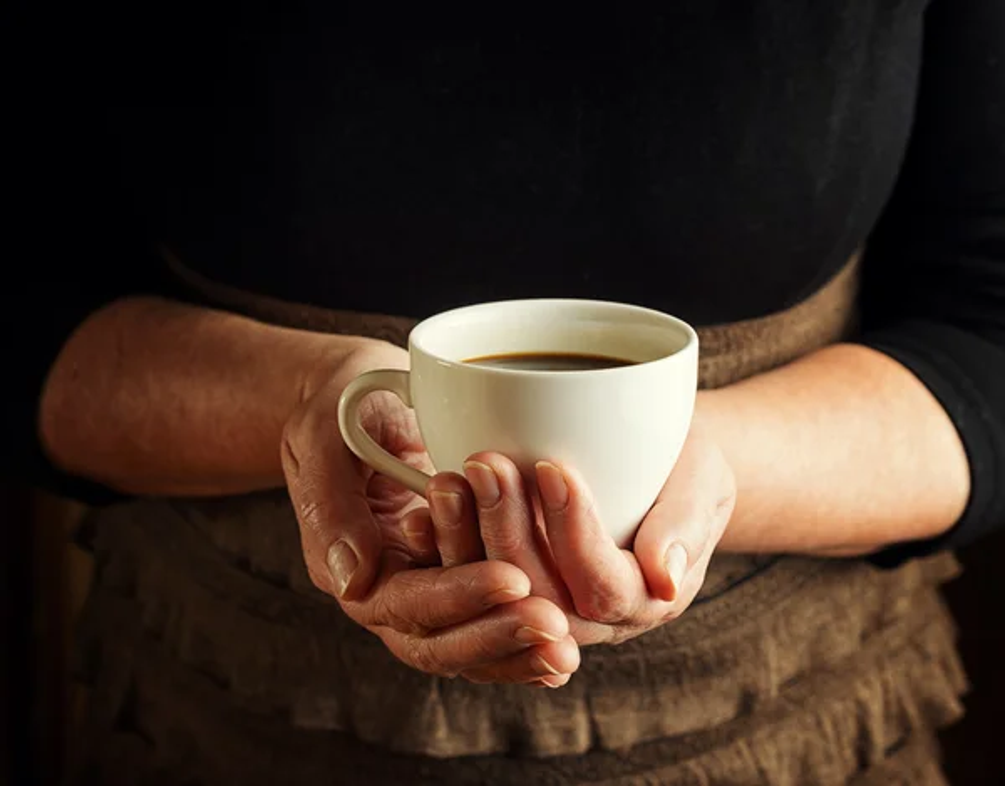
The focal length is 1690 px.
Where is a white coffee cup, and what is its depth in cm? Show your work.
Position in the image: (546, 404)
Endpoints: (345, 391), (694, 401)
Apparent size = √((694 − 345)² + (401 − 391)²) = 349 px
Physical size ≈ 11.2 cm
Depth = focal length × physical size / apparent size = 1690 × 11.2 / 349 = 54.2 cm
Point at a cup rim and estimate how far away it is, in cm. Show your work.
Position in the image: (550, 302)
Endpoints: (409, 336), (697, 336)
Apparent size = 697 − 409 = 288 px
Physical size ≈ 9.5 cm
Depth = focal length × physical size / apparent size = 1690 × 9.5 / 288 = 55.7 cm
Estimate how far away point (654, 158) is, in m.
0.720
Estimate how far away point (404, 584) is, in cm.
57.3
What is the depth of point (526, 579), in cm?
54.6
